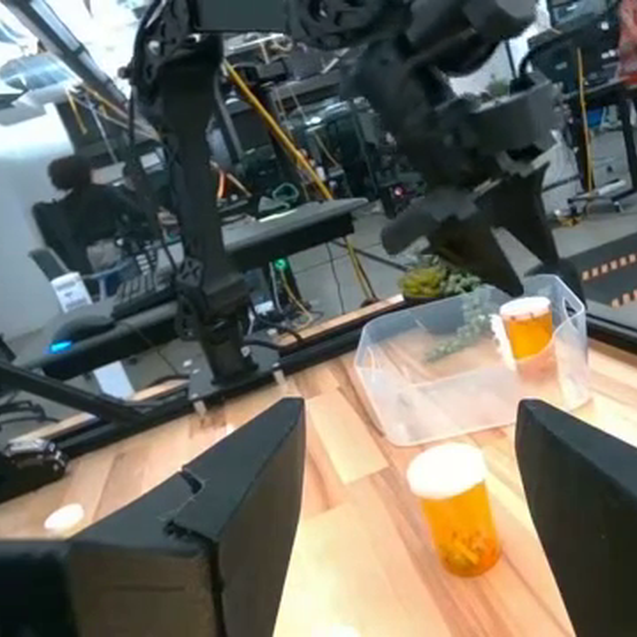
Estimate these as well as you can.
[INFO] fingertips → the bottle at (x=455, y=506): 9.2 inches.
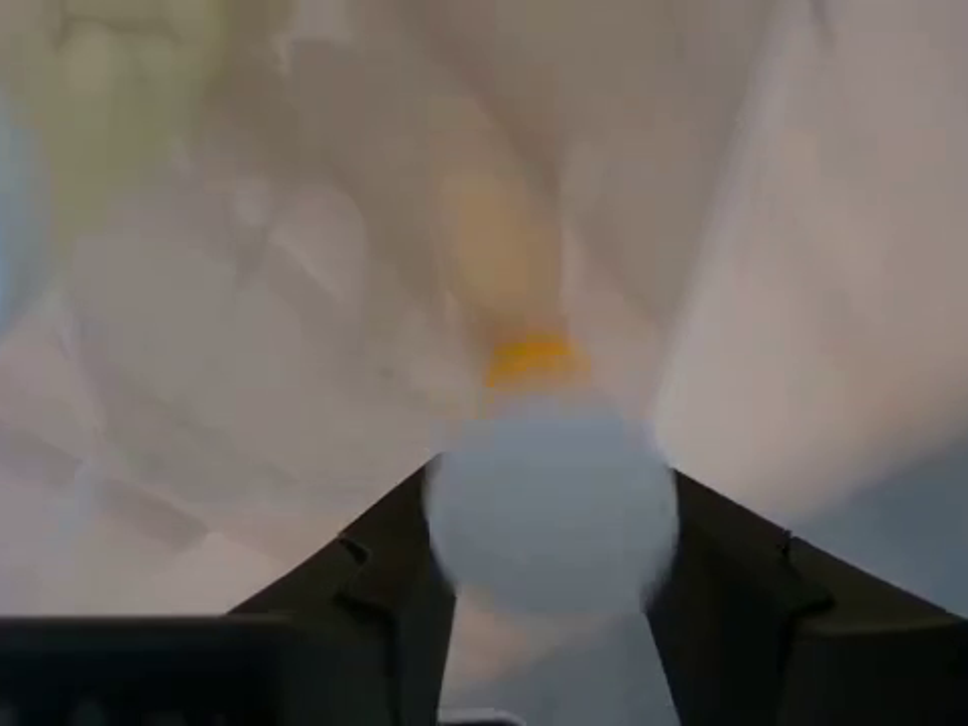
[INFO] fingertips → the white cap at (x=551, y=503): 1.4 inches.
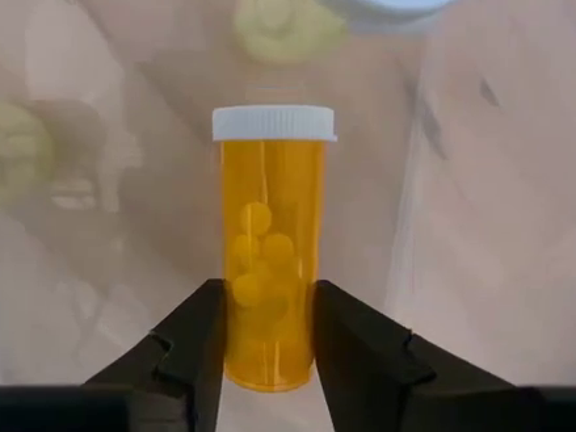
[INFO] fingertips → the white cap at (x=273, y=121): 1.8 inches.
